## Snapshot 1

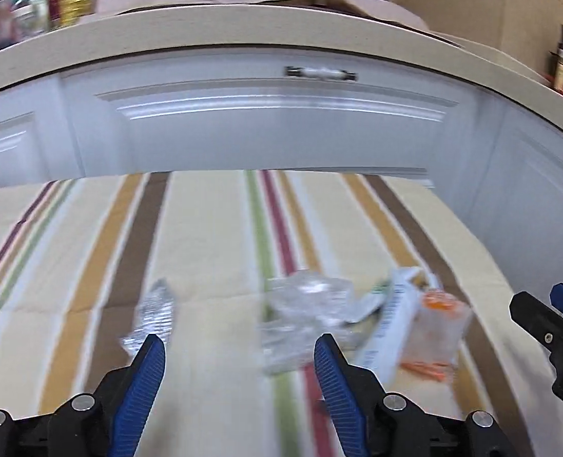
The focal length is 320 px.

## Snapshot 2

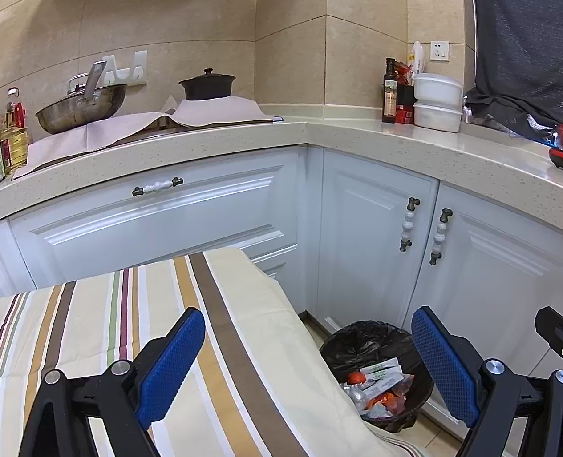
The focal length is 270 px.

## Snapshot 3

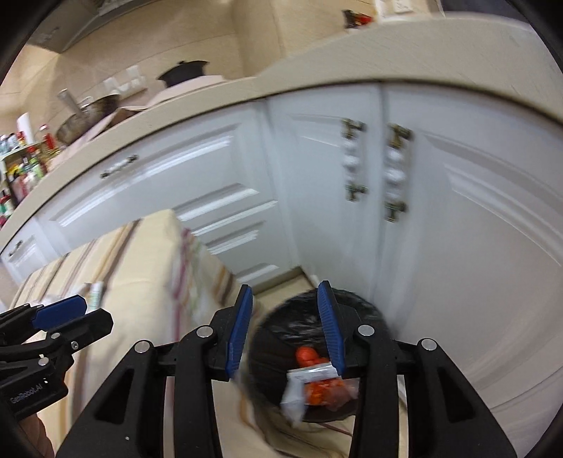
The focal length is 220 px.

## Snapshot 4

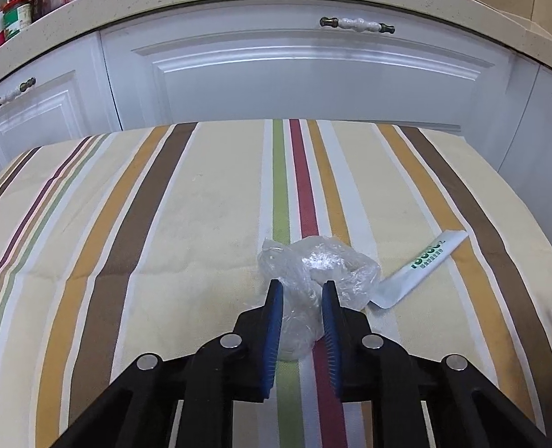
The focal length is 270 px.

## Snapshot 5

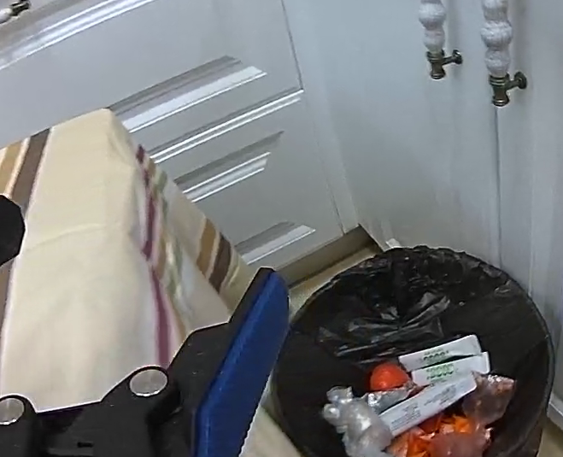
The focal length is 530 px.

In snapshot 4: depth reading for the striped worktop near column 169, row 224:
8in
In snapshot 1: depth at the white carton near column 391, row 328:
7in
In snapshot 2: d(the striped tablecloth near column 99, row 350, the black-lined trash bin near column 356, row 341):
22in
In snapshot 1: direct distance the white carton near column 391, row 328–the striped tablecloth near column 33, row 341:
10in
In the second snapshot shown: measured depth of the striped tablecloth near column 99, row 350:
12in
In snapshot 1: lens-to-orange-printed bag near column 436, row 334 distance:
7in
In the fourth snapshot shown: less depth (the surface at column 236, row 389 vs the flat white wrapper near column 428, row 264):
the surface at column 236, row 389
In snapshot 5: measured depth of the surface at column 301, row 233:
38in
